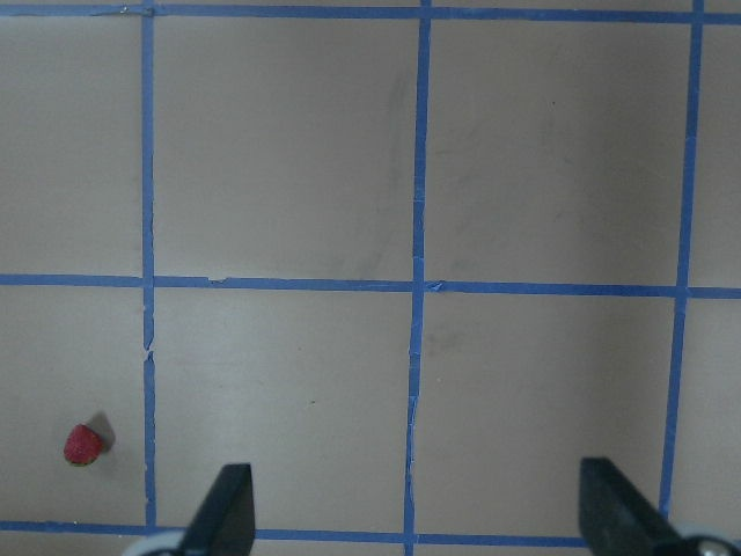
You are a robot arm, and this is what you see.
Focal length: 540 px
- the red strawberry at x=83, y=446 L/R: left
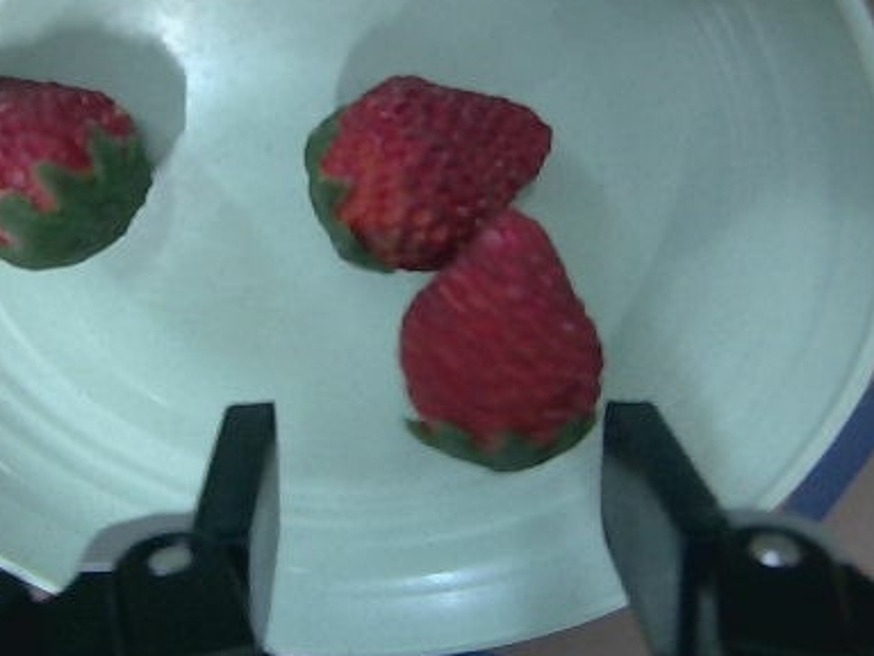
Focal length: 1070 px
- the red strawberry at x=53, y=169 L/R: left
